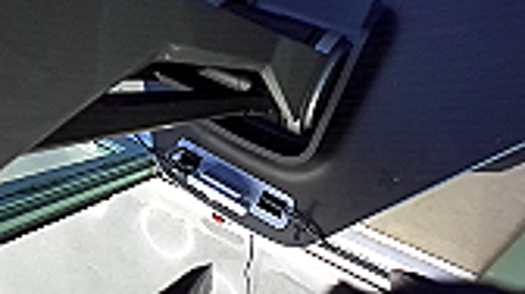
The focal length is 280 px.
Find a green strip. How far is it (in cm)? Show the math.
Position in the image: (70, 195)
Endpoints: (64, 168), (80, 209)
Size in the image = √((80 − 64)² + (209 − 168)²) = 44 px
Real size ≈ 11.7 cm
Depth = focal length × real size / size in the image = 280 × 11.7 / 44 = 74.5 cm
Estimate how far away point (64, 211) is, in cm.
67.1
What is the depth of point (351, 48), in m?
0.313
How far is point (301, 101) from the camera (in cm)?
29.6
